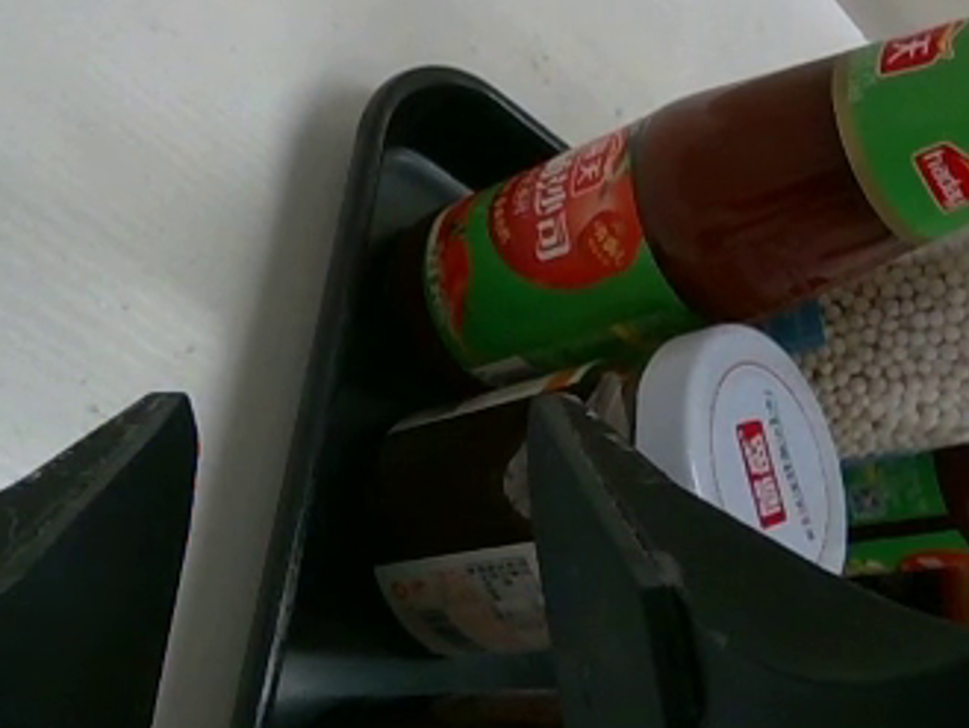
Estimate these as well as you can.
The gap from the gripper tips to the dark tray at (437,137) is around 18.5 cm.
